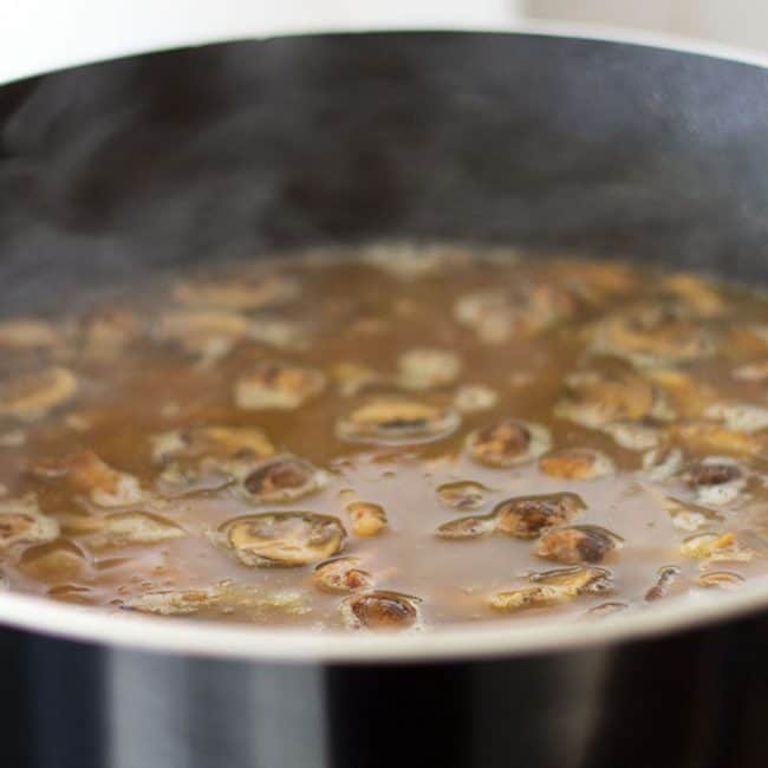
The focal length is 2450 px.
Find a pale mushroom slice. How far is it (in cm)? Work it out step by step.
Pixel: (282, 539)
Edge pixels: (214, 540), (345, 537)
Size in pixels = sqrt((345 - 214)^2 + (540 - 537)^2) = 131 px
True size ≈ 3.5 cm
Distance from the camera = focal length * true size / size in pixels = 2450 * 3.5 / 131 = 65.5 cm
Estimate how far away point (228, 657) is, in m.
0.49
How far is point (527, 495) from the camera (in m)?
0.68
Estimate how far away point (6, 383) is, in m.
0.76
